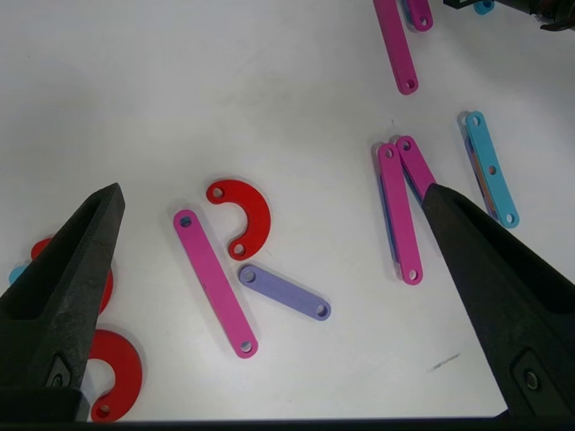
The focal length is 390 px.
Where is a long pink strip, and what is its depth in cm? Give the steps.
Location: (395, 192)
Endpoints: (385, 143), (413, 284)
Apparent size = √((413 − 385)² + (284 − 143)²) = 144 px
Real size ≈ 13.1 cm
Distance = focal length × real size / apparent size = 390 × 13.1 / 144 = 35.5 cm
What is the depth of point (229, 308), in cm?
31.3
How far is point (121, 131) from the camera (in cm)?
31.2
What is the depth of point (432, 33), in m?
0.378
